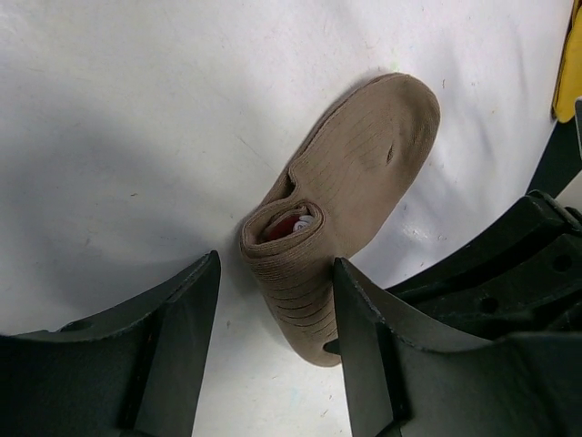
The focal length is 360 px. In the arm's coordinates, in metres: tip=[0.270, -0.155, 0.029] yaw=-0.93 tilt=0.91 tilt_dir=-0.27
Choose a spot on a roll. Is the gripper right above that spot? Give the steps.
Roll: at (291, 226)
Where the gripper would land: (275, 263)
Error right in the picture ≈ 0.017 m
Error up in the picture ≈ 0.010 m
Picture right, in the arm's axes = (cos(yaw), sin(yaw)) = (cos(-0.93), sin(-0.93)) = (0.598, -0.802)
Picture up, in the arm's axes = (-sin(yaw), cos(yaw)) = (0.802, 0.598)
Move = error right × picture right + error up × picture up = 0.017 × (0.598, -0.802) + 0.010 × (0.802, 0.598) = (0.018, -0.008) m
Target = tip + move = (0.270, -0.155) + (0.018, -0.008) = (0.288, -0.163) m
Distance to move = √(0.018² + (-0.008)²) = 0.01970 m
Lined up (within 0.02 m)? 0.01970 < 0.02, so yes
